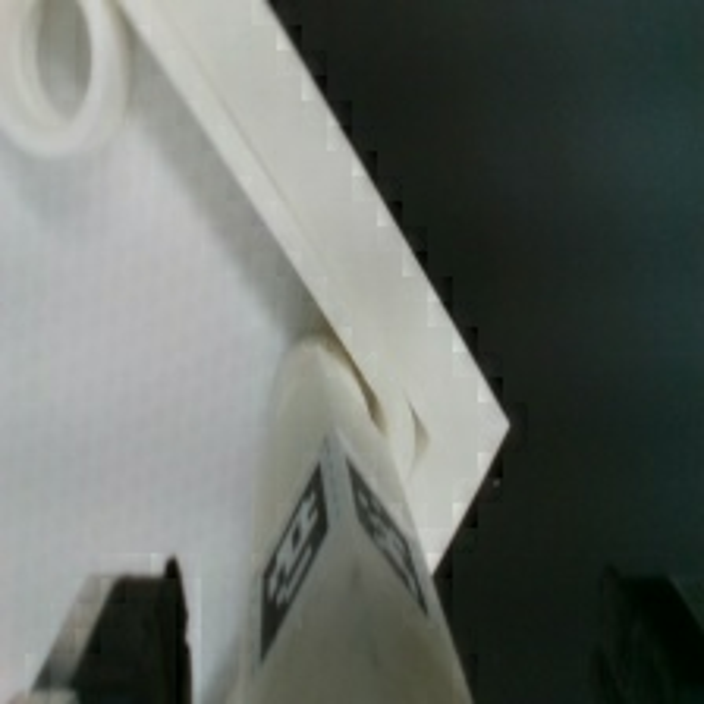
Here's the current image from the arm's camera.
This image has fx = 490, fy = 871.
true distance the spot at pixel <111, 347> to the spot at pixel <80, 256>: 1.9 cm.
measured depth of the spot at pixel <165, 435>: 17.8 cm.
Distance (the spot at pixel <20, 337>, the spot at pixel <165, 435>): 4.9 cm.
